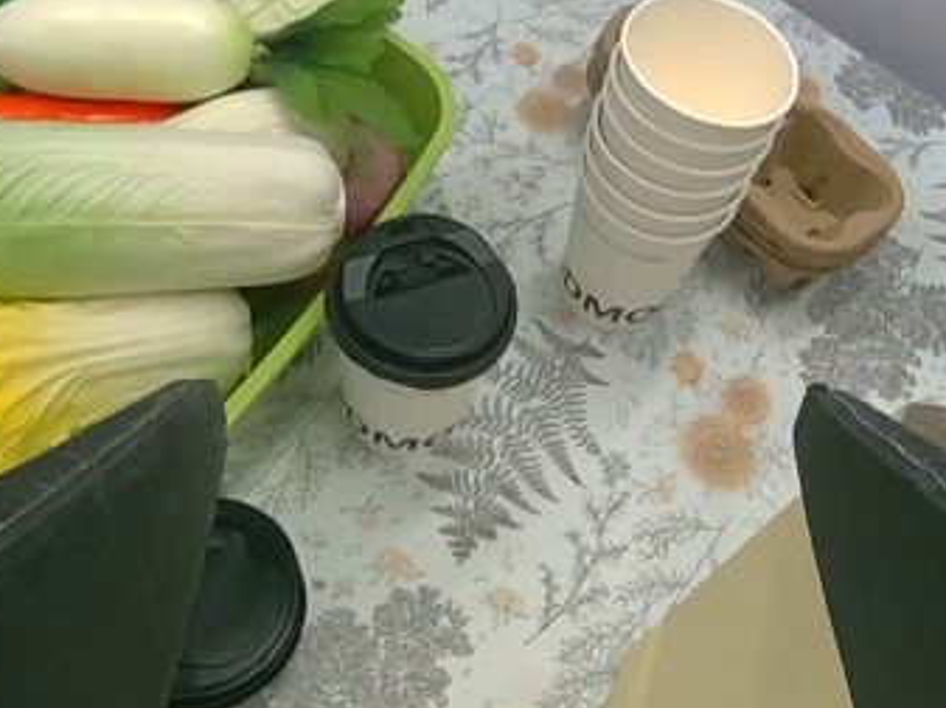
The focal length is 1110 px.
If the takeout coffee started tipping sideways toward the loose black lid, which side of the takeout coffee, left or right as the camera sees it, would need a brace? Left.
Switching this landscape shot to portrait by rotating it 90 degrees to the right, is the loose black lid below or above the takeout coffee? Above.
